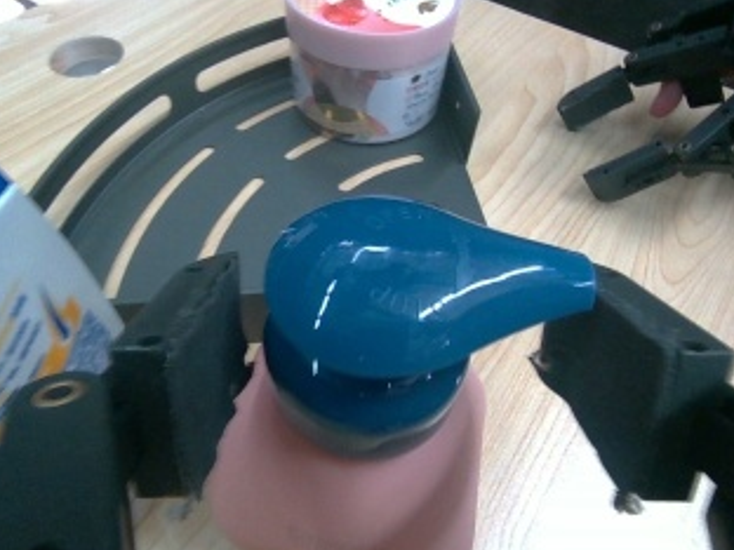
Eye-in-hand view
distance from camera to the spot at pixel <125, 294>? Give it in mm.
238 millimeters.
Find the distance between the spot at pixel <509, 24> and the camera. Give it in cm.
40.0 centimeters.
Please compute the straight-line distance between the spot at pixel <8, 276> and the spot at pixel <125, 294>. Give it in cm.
14.8 centimeters.
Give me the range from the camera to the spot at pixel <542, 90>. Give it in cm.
35.1 centimeters.
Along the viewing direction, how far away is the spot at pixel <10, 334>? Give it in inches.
3.9 inches.
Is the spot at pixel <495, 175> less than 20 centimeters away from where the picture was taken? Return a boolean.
False
